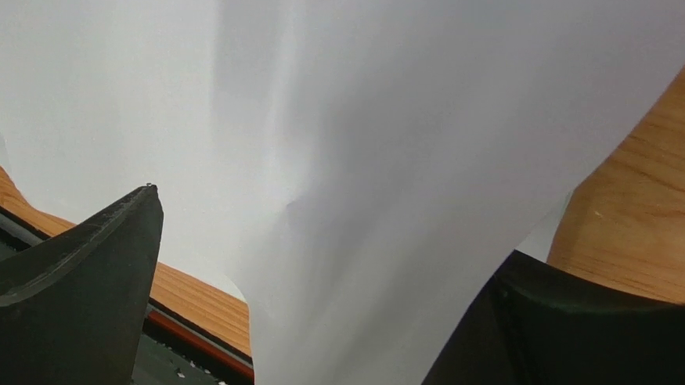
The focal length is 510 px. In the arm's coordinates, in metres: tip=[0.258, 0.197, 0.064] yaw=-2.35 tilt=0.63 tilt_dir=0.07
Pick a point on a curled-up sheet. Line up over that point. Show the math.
Curled-up sheet: at (344, 95)
Spot straight below the gripper: (337, 130)
Gap right in the picture ≈ 0.002 m
Gap up in the picture ≈ 0.015 m
Picture right, in the arm's axes = (cos(yaw), sin(yaw)) = (cos(-2.35), sin(-2.35)) = (-0.703, -0.711)
Picture up, in the arm's axes = (-sin(yaw), cos(yaw)) = (0.711, -0.703)
Move = gap right × picture right + gap up × picture up = 0.002 × (-0.703, -0.711) + 0.015 × (0.711, -0.703) = (0.009, -0.012) m
Target = tip + move = (0.258, 0.197) + (0.009, -0.012) = (0.267, 0.185) m
Length of the move = √(0.009² + (-0.012)²) = 0.015 m
Lined up before moving (within 0.02 m)? 0.015 < 0.02, so yes
